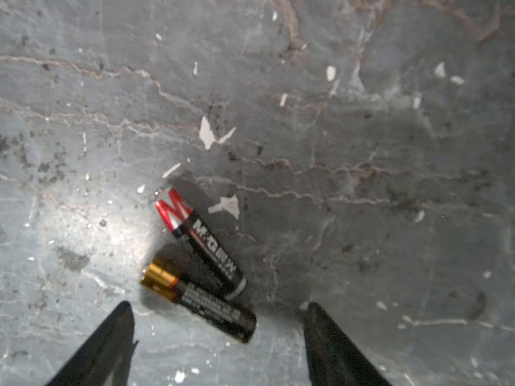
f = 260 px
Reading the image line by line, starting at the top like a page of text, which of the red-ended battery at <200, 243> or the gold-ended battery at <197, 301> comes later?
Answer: The gold-ended battery
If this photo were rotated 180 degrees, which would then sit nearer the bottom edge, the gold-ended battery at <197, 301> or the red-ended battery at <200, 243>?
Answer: The red-ended battery
